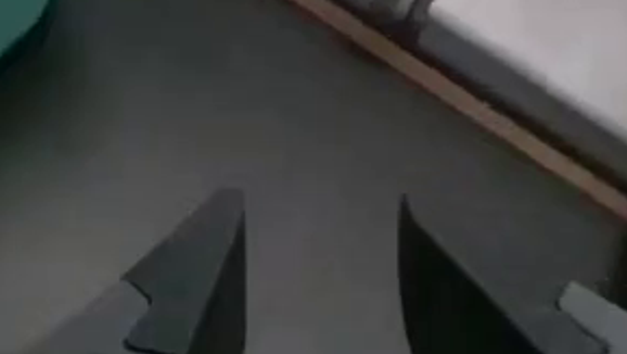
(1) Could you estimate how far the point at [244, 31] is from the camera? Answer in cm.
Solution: 32.8 cm
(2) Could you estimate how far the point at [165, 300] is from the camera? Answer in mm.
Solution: 69 mm
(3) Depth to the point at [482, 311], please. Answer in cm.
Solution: 8.0 cm
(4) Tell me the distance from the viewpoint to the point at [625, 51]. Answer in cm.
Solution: 154.6 cm
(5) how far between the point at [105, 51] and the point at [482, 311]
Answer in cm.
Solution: 26.1 cm
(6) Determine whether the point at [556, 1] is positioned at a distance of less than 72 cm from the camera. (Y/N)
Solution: N
